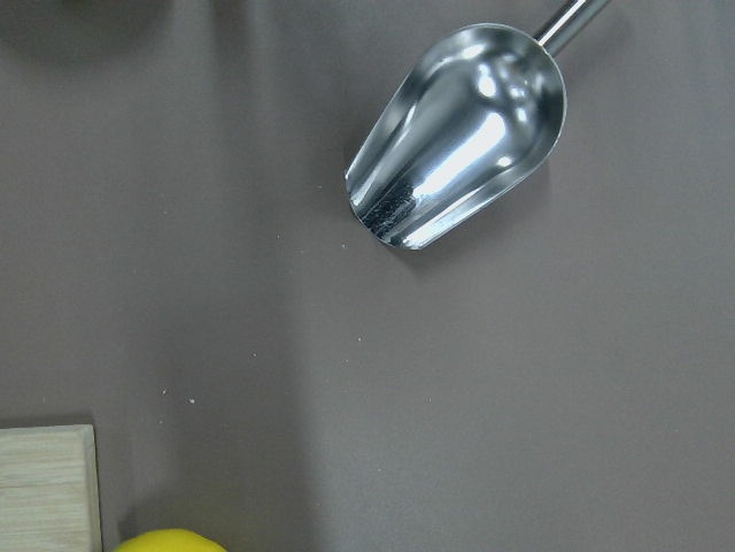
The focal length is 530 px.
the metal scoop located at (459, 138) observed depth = 330 millimeters
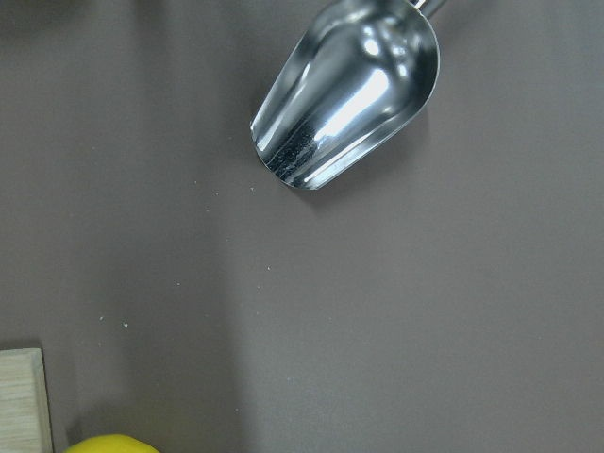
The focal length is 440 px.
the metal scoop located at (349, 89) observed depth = 312 millimeters
